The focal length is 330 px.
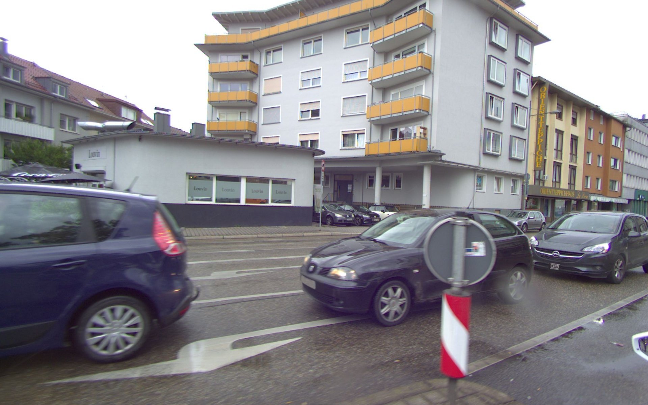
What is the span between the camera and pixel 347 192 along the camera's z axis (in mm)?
32579

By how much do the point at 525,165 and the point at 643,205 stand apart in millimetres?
42899

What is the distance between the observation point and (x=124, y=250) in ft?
10.3

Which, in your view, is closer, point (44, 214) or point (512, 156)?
point (44, 214)

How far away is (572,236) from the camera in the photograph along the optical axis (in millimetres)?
7100

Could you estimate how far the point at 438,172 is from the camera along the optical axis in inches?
1061

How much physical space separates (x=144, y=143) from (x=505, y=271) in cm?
1540

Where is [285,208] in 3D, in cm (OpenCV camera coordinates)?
(-221, 16, 1803)

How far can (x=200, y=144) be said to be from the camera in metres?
16.1

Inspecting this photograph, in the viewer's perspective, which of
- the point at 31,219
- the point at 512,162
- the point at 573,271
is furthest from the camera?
the point at 512,162

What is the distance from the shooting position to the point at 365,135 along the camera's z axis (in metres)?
27.3

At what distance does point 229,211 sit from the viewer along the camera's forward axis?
16.8 metres

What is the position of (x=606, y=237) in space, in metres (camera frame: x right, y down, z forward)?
(5.82, 0.64, 6.89)

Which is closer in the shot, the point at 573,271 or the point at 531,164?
the point at 573,271

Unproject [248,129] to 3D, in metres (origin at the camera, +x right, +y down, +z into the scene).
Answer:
(-7.67, -7.16, 32.82)

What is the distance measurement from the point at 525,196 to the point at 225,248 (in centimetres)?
3071

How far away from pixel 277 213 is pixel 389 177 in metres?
15.6

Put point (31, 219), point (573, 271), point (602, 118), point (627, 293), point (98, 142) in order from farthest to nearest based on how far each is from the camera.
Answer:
point (602, 118) > point (98, 142) > point (573, 271) > point (627, 293) > point (31, 219)

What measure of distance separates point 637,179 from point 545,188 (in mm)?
35963

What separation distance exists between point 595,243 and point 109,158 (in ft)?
62.8

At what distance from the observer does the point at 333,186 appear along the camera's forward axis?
1326 inches

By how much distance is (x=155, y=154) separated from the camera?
15281 mm

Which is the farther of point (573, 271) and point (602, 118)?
point (602, 118)
